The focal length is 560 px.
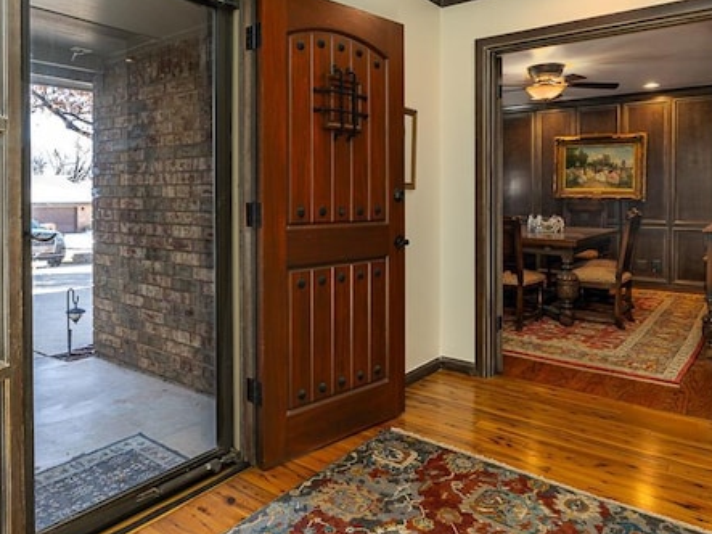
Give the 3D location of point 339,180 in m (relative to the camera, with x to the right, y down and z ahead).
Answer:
(-0.08, -0.41, 2.62)

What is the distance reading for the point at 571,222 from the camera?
24.4 feet

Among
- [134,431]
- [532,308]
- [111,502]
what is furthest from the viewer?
[532,308]

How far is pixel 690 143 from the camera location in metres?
6.54

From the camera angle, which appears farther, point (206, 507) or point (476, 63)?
point (476, 63)

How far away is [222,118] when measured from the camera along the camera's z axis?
2.43 m

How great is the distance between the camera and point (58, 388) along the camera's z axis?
2.17 meters

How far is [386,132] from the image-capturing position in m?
2.83

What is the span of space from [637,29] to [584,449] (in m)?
2.23

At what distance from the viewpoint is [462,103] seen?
3.64 meters

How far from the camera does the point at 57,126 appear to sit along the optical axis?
2.04 metres

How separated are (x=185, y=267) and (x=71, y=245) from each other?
56 centimetres

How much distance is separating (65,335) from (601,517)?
215 centimetres

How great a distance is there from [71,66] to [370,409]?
202 cm

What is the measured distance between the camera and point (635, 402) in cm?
325

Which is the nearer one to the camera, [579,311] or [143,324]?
[143,324]

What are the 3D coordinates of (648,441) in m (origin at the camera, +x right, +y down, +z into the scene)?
(1.43, 0.85, 2.72)

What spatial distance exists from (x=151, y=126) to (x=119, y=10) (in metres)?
0.49

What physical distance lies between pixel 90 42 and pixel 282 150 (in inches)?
33.2

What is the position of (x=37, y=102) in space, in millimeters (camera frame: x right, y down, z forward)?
(-1101, -572, 1936)

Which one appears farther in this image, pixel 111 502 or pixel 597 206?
pixel 597 206

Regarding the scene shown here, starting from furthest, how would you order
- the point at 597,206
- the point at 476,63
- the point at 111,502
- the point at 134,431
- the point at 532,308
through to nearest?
the point at 597,206 → the point at 532,308 → the point at 476,63 → the point at 134,431 → the point at 111,502

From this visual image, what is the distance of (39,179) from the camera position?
1.98 m
